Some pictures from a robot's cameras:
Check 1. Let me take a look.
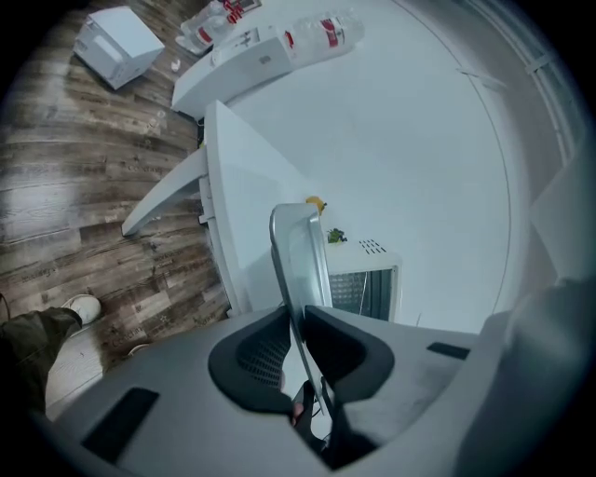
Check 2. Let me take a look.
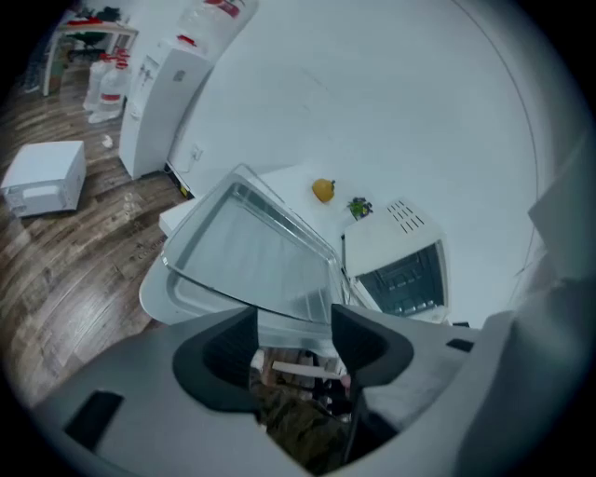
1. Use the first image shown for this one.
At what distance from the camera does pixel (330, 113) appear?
58.8 cm
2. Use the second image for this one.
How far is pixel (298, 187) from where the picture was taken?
44.3 cm
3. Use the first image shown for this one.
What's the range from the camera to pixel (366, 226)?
65.3 cm
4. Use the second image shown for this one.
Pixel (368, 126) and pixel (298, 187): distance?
39.5 cm
